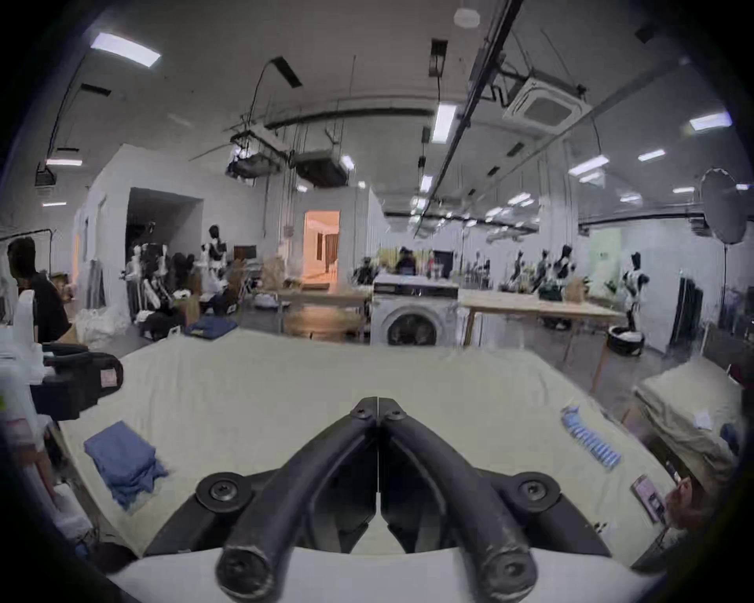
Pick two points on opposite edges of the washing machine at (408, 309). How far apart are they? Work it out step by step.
Actual size ≈ 57.2 cm
Endpoints: (372, 308), (456, 312)
Size in pixels = √((456 − 372)² + (312 − 308)²) = 84 px
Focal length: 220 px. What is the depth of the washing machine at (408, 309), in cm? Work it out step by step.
Depth = focal length × actual size ÷ size in pixels = 220 × 57.2 ÷ 84 = 149.8 cm
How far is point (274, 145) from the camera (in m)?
3.59
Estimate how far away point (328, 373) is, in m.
0.80
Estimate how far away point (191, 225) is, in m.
3.72
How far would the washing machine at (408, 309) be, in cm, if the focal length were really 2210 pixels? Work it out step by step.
Depth = focal length × actual size ÷ size in pixels = 2210 × 57.2 ÷ 84 = 1504.9 cm
